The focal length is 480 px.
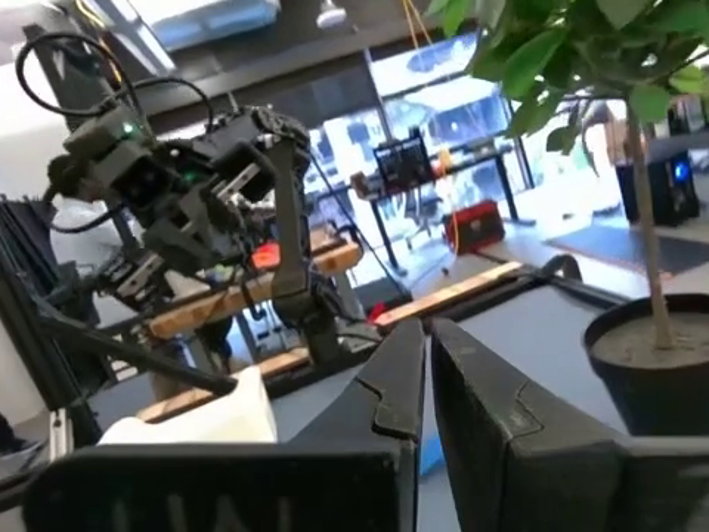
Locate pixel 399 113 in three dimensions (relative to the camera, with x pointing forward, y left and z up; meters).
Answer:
(3.309, -0.315, 1.053)

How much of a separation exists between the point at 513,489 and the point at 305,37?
3.61 metres

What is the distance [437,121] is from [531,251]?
3.661ft

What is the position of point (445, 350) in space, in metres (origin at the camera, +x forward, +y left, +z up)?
(0.087, -0.017, -0.015)

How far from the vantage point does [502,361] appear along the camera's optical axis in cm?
8.1

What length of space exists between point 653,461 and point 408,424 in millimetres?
33

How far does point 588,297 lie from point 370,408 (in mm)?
533

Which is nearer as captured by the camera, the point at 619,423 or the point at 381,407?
the point at 381,407

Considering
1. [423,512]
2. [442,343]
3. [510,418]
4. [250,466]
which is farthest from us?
[423,512]

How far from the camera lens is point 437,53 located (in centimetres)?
328.0

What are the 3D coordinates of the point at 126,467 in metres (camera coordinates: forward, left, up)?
(0.036, 0.017, -0.015)

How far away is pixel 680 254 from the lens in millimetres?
2258

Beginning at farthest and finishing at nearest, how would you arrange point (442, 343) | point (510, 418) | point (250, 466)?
1. point (442, 343)
2. point (510, 418)
3. point (250, 466)

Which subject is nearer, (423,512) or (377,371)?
(377,371)

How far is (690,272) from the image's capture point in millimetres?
2076

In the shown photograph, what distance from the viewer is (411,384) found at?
7.4cm

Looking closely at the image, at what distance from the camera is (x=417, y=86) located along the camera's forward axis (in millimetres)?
3297

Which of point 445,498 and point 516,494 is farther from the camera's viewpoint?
point 445,498

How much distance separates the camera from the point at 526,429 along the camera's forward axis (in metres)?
0.06

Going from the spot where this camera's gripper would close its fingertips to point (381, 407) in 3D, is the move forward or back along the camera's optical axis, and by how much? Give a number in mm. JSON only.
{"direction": "back", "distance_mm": 41}

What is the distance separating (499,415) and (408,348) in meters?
0.03

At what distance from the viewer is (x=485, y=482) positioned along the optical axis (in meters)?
0.07

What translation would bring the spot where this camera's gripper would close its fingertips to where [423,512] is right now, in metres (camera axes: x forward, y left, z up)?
(0.224, -0.029, -0.153)

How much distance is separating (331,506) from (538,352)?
1.535 feet

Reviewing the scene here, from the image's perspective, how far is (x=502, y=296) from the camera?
609mm

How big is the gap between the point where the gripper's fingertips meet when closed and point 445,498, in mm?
275

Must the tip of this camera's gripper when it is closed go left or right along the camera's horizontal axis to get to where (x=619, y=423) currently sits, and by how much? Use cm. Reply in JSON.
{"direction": "right", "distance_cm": 17.8}
